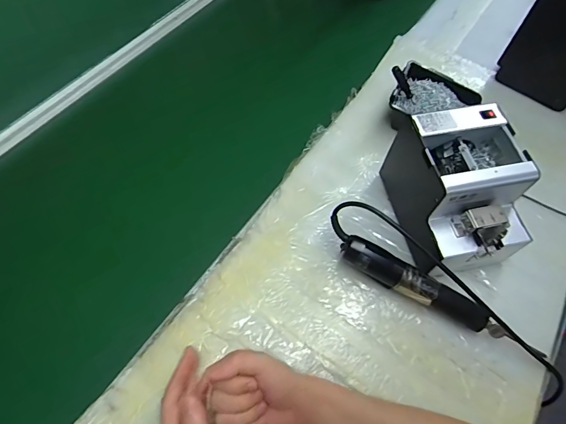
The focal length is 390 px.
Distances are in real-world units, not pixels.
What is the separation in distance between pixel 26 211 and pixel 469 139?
0.729 metres

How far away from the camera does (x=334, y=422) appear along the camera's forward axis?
405mm

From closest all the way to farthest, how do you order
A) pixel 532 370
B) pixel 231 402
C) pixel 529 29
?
1. pixel 231 402
2. pixel 532 370
3. pixel 529 29

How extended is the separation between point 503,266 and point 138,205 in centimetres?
64.3

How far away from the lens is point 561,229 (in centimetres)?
59.1

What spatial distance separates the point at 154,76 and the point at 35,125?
220 millimetres

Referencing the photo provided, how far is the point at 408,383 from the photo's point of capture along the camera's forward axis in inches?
18.90

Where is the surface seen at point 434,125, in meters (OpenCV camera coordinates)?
(0.192, -0.110, 0.494)

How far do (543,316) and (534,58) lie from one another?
1.462 ft

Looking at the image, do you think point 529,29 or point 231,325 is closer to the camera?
point 231,325

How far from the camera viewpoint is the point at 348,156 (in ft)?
2.139

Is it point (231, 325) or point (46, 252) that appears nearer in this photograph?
point (231, 325)

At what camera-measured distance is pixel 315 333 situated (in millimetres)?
500

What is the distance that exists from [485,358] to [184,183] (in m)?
0.587

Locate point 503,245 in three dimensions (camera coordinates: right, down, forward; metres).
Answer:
(0.277, 0.042, 0.489)

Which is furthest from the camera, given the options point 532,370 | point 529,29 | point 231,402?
point 529,29

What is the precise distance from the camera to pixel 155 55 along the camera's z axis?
71.3 centimetres

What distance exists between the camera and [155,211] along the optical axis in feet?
2.540

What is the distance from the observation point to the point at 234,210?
78.5 cm

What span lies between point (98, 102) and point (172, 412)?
22.30 inches

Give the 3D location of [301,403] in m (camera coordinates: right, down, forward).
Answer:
(0.019, 0.198, 0.400)

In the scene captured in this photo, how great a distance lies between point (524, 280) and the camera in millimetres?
553
